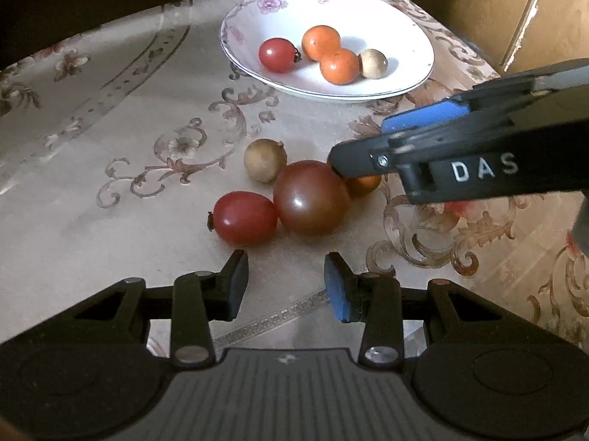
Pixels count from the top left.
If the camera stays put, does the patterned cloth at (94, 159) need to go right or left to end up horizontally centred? right
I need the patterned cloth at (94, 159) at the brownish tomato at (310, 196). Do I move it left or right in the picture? right
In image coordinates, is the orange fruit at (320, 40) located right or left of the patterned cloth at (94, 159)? right
